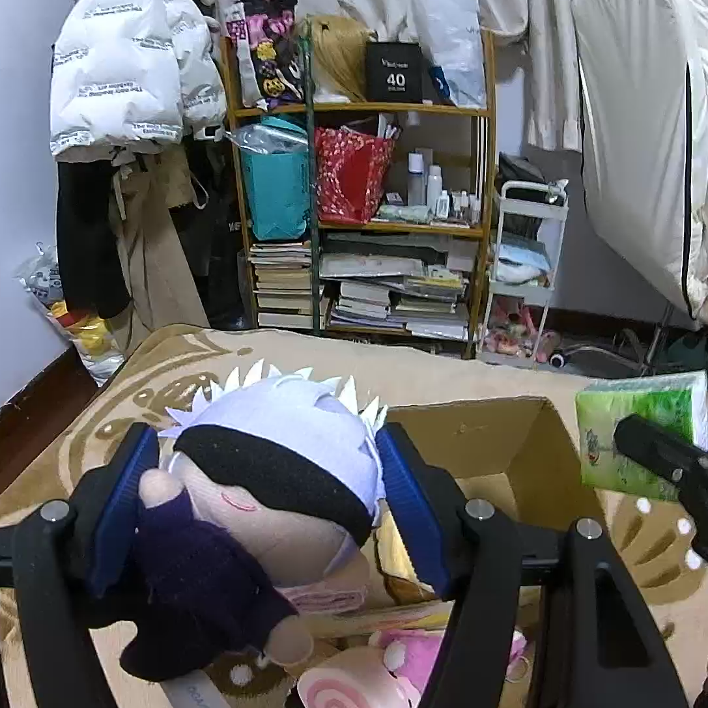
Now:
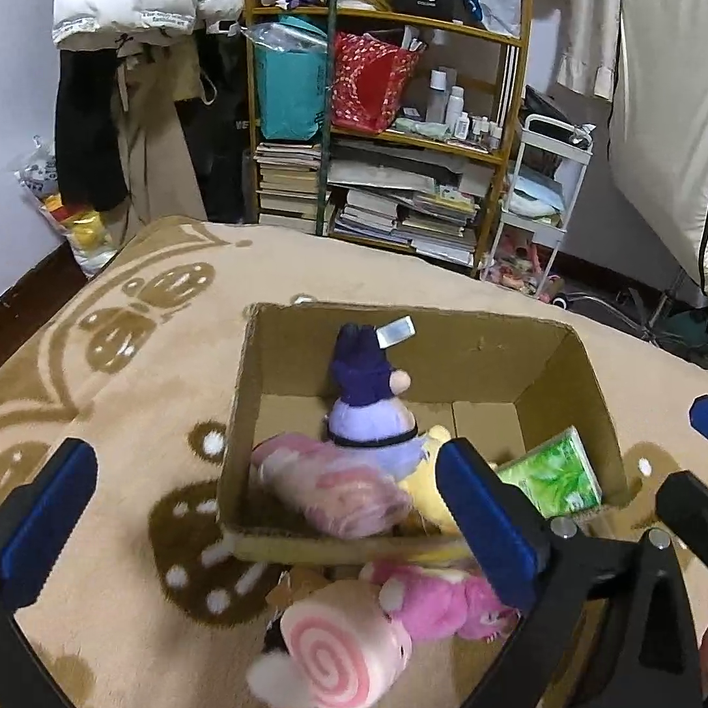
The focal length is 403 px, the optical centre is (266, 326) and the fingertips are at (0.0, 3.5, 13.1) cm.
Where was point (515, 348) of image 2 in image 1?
[495, 427]
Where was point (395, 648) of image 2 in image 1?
[401, 701]
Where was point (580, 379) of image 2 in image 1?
[559, 444]
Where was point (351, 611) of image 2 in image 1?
[358, 671]
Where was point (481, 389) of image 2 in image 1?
[471, 465]
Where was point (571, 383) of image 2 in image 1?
[552, 449]
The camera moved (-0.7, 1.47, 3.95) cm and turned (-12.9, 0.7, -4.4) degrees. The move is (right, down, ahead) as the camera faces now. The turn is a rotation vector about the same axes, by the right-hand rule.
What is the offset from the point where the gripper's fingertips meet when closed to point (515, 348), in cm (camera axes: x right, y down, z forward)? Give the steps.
Match in image 1: (495, 427)
Lens distortion: too large to triangulate
Depth ≈ 26.6 cm
Right of the camera ≈ 19.1 cm
Down from the camera ≈ 1.7 cm
Offset = (right, down, depth) - fingertips = (19.1, 1.7, 26.6) - (0.0, 3.5, 13.1) = (19.1, -1.8, 13.5) cm
Would closing now pinch that exact spot? no
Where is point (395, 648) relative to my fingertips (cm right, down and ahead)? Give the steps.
Match in image 1: (401, 701)
Lens distortion: too large to triangulate
Depth ≈ 15.7 cm
Right of the camera ≈ 6.9 cm
Down from the camera ≈ 17.4 cm
Offset = (right, down, depth) - fingertips = (6.9, 17.4, 15.7) - (0.0, 3.5, 13.1) = (6.9, 13.9, 2.6) cm
Would closing now pinch that exact spot? no
